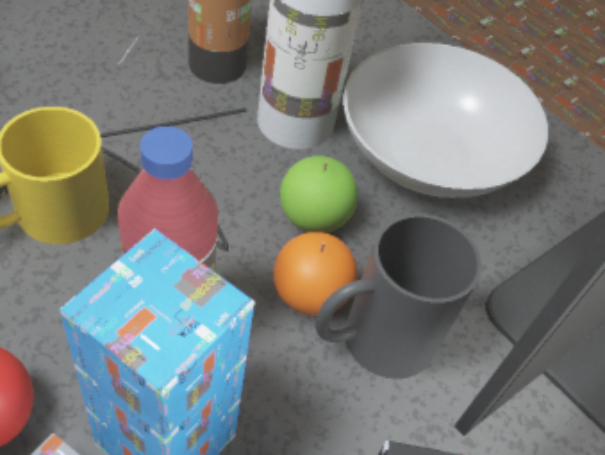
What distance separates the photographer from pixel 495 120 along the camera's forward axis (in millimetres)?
751

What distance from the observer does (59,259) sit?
0.61 metres

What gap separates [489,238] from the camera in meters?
0.68

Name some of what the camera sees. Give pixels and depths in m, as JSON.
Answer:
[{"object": "box", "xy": [159, 363], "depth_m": 0.360}, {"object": "mug", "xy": [397, 316], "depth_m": 0.516}, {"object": "bowl", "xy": [443, 120], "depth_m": 0.764}]

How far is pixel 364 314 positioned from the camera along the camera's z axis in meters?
0.55

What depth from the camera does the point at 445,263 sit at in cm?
56.3

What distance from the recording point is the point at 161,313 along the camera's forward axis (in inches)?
14.85

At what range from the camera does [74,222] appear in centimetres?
60.2

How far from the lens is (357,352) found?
579mm
